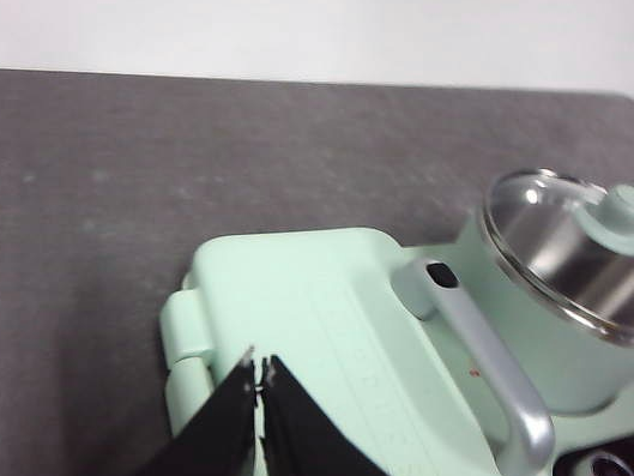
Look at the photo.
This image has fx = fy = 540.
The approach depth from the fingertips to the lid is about 0.258 m.
